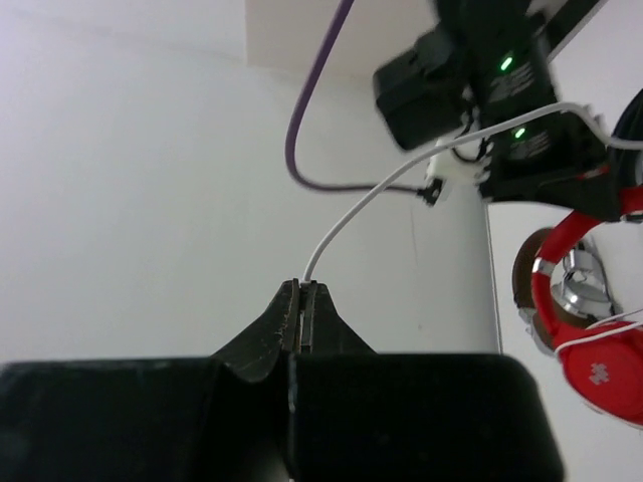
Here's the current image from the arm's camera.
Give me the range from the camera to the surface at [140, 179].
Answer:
Around 30.7 inches
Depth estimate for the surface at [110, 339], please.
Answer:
Around 26.8 inches
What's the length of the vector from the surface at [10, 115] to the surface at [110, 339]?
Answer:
Around 19.6 inches
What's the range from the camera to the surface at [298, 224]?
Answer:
Around 31.8 inches
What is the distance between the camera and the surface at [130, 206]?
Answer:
Around 29.9 inches
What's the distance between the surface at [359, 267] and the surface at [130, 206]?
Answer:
Around 18.3 inches
